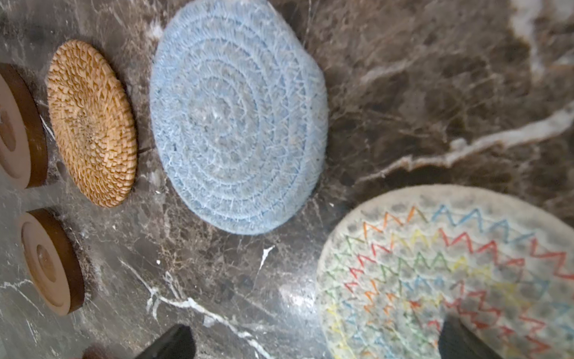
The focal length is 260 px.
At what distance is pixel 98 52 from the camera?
7.13 inches

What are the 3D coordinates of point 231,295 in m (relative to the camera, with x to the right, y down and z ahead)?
(-0.033, 0.067, 0.160)

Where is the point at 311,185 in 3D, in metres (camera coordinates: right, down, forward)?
(0.011, 0.002, 0.108)

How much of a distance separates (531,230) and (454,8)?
0.223 ft

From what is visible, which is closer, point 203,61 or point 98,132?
point 203,61

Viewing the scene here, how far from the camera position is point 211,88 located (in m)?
0.129

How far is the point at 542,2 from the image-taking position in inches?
2.56

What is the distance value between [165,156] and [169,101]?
0.095 ft

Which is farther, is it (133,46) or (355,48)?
(133,46)

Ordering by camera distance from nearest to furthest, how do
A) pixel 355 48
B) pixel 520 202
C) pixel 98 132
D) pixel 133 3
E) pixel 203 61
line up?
pixel 520 202
pixel 355 48
pixel 203 61
pixel 133 3
pixel 98 132

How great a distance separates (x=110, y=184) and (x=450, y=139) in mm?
214

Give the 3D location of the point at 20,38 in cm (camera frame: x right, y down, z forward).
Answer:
(-21.2, -10.5, 24.0)

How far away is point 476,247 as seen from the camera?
0.256 ft

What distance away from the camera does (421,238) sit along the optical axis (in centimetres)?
8.8

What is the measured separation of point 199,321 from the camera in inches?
7.25

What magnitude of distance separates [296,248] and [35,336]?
1.716ft

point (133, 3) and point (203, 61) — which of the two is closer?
point (203, 61)

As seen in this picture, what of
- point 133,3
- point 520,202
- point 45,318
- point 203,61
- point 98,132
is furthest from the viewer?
point 45,318

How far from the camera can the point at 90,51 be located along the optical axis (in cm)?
18.1

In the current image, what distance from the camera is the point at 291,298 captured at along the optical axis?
135 mm

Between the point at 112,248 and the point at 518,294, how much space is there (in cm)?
27.0

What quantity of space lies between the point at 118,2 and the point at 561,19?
0.204 m

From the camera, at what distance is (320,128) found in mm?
100
